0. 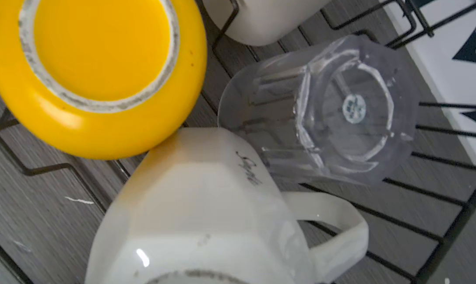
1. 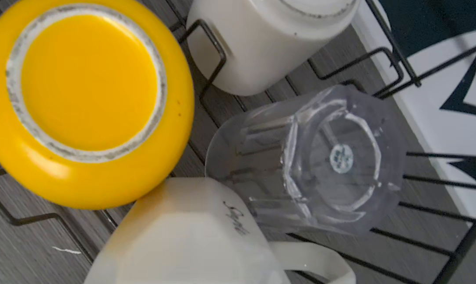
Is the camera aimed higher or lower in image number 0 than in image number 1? lower
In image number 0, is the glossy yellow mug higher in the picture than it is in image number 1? yes
